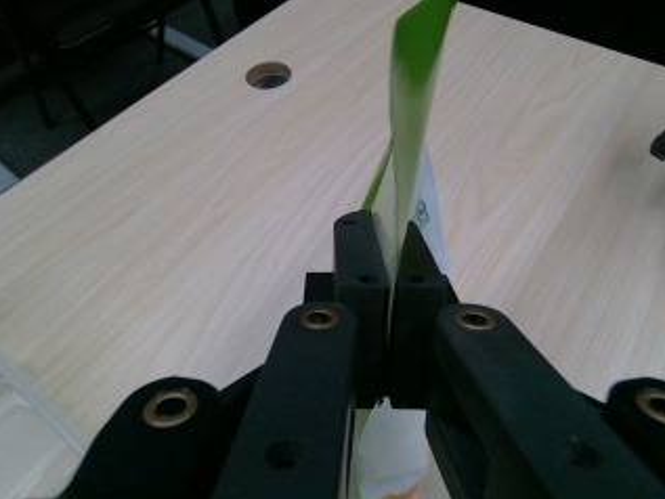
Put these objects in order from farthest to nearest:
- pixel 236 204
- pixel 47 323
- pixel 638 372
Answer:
pixel 236 204, pixel 47 323, pixel 638 372

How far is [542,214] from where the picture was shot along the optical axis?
36.9 centimetres

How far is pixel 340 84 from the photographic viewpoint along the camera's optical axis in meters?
0.477

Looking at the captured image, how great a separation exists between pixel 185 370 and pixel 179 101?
0.294 meters

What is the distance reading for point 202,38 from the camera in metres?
1.627

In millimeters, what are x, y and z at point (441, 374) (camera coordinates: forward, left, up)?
(79, -19, -22)

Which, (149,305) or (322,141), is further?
(322,141)

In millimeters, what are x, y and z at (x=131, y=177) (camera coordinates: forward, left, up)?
(414, 182, 65)

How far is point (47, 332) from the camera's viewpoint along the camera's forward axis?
0.328 m

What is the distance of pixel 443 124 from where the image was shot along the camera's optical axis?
0.435 m

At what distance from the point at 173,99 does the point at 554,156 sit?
38.0 cm

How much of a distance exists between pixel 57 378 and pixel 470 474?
0.321m

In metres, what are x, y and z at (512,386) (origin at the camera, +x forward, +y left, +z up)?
(0.060, -0.024, -0.018)

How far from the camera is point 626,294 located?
32.4 centimetres

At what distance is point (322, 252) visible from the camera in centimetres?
35.7

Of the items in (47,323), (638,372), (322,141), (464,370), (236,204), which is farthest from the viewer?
(322,141)

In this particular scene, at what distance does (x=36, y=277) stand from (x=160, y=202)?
0.110 metres

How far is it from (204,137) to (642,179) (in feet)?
1.306

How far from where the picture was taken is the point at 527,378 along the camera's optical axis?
6.1 centimetres

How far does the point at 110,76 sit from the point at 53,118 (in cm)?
23.2

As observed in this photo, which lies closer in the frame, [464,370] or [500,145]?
[464,370]

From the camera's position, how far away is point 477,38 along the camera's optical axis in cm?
51.7

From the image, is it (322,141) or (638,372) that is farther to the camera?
(322,141)
